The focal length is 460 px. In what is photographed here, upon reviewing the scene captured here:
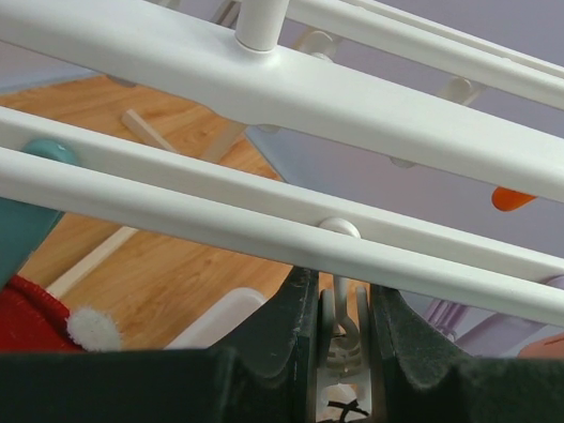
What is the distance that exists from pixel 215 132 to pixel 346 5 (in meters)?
0.691

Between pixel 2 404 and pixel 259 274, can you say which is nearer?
pixel 2 404

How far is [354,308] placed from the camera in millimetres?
118

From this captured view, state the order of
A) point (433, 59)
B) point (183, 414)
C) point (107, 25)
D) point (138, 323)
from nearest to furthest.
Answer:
point (183, 414) → point (107, 25) → point (433, 59) → point (138, 323)

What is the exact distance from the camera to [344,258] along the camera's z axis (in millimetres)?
106

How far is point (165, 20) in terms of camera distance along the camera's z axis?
133 millimetres

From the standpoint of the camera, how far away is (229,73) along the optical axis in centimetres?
12.9

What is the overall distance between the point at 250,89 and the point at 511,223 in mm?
773

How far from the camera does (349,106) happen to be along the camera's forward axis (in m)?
0.133

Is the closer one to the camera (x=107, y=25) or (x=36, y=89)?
(x=107, y=25)

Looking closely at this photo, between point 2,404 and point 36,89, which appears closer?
point 2,404

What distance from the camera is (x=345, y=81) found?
0.455 feet

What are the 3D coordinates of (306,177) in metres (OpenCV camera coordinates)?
(0.054, -0.071, 0.962)

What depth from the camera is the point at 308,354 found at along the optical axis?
86 mm

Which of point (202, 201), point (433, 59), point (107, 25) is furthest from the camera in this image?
point (433, 59)

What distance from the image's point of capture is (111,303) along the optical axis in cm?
57.9

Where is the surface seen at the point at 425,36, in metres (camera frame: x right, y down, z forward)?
(0.058, -0.071, 0.181)

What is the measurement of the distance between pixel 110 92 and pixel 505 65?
0.684m

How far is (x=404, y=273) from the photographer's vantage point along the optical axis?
0.107m

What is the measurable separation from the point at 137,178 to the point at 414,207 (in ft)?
2.631

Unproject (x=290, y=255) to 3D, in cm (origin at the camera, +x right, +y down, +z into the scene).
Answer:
(0.2, 1.0, 10.6)

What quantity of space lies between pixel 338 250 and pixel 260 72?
5.7 cm

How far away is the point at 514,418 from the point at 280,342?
0.187 feet
